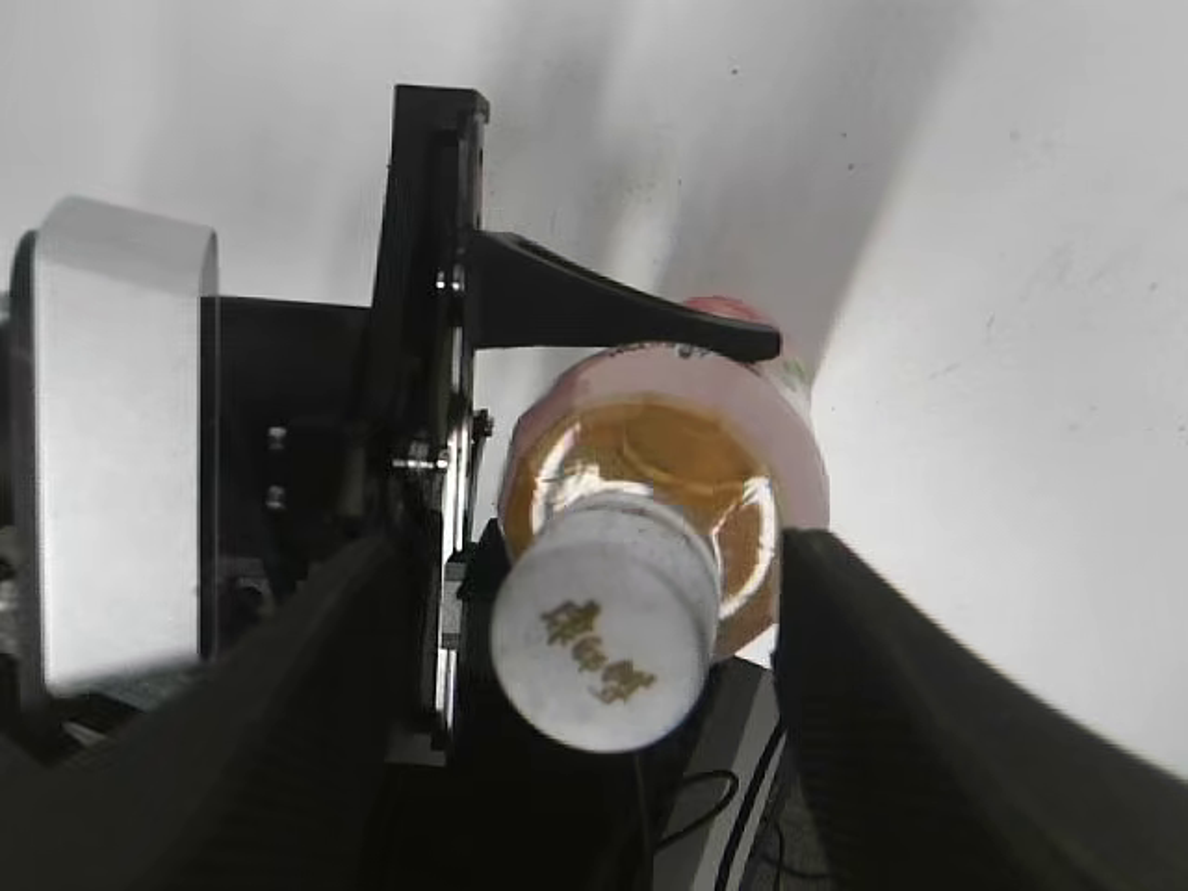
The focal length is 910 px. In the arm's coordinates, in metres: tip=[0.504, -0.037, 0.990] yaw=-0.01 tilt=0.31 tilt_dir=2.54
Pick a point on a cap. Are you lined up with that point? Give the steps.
Cap: at (606, 628)
Spot straight below the gripper: (589, 602)
Offset right in the image ~ 0.004 m
Offset up in the image ~ 0.002 m
Image right, in the arm's axes = (cos(yaw), sin(yaw)) = (cos(-0.01), sin(-0.01)) = (1.000, -0.010)
Image up, in the arm's axes = (-sin(yaw), cos(yaw)) = (0.010, 1.000)
Move = offset right * image right + offset up * image up = 0.004 * (1.000, -0.010) + 0.002 * (0.010, 1.000) = (0.004, 0.002) m
Target = tip + move = (0.504, -0.037) + (0.004, 0.002) = (0.508, -0.035) m
Distance to move = sqrt(0.004**2 + 0.002**2) = 0.004 m
Lined up (within 0.02 m)? 0.004 < 0.02, so yes
